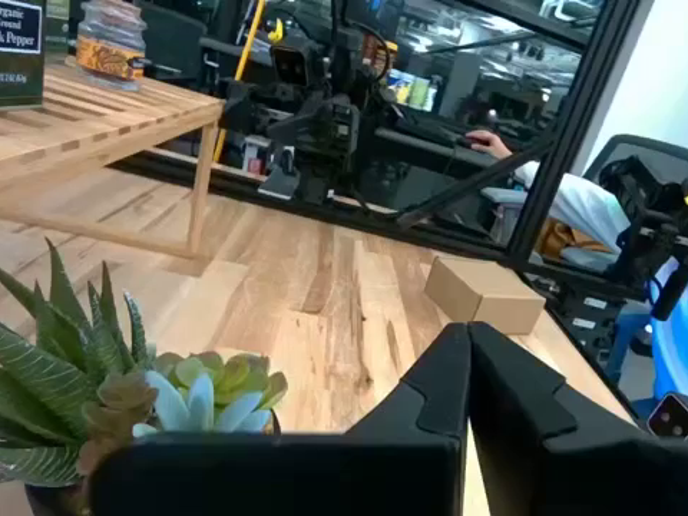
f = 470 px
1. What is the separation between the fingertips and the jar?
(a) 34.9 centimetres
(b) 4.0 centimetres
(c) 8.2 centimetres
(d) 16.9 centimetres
a
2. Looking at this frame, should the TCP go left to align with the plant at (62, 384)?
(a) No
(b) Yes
b
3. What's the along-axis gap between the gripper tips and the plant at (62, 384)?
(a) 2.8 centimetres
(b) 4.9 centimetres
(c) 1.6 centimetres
b
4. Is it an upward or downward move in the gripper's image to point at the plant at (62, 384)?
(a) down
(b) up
a
